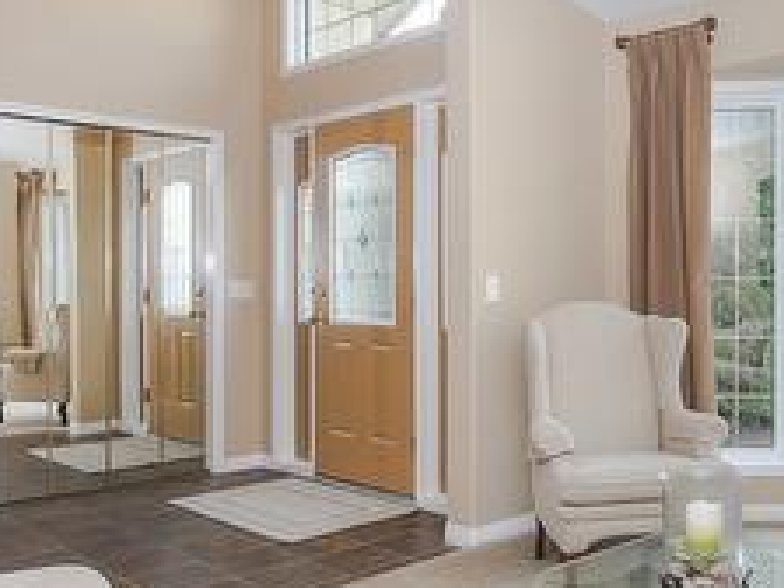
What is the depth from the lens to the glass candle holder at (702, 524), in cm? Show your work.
Edge pixels: (705, 458), (705, 576)
True span parallel to the image plane ≈ 30.3 cm
Apparent span = 576 - 458 = 118 px
Focal length ≈ 910 px
Depth = focal length * true span / apparent span = 910 * 30.3 / 118 = 233.7 cm
